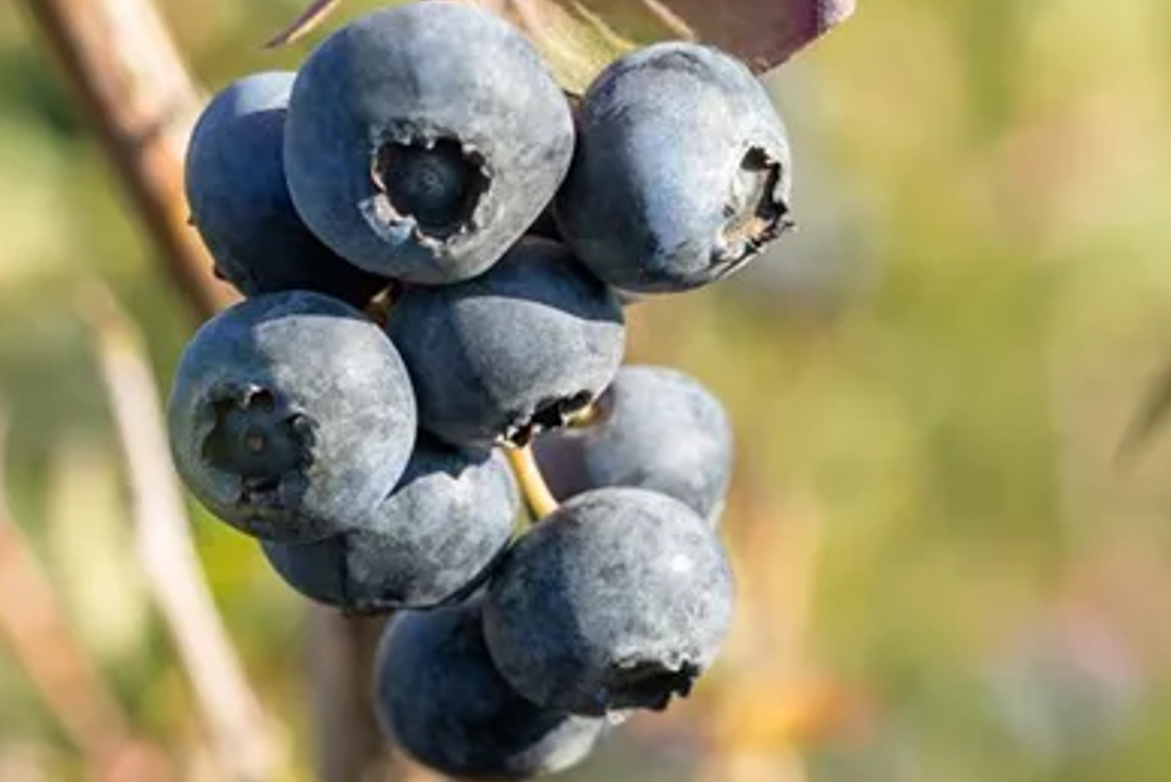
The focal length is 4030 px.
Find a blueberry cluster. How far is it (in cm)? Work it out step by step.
Pixel: (478, 351)
Endpoints: (436, 1), (520, 780)
Apparent size = sqrt((520 - 436)**2 + (780 - 1)**2) = 784 px
True size ~ 4.0 cm
Distance = focal length * true size / apparent size = 4030 * 4.0 / 784 = 20.6 cm
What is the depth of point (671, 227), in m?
0.20
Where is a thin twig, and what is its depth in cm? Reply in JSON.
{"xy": [203, 653], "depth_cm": 29.6}
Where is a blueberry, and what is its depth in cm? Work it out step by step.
Pixel: (427, 140)
Endpoints: (306, 221), (541, 61)
Apparent size = sqrt((541 - 306)**2 + (221 - 61)**2) = 284 px
True size ~ 1.4 cm
Distance = focal length * true size / apparent size = 4030 * 1.4 / 284 = 19.9 cm
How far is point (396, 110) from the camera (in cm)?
19.4
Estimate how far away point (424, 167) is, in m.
0.20
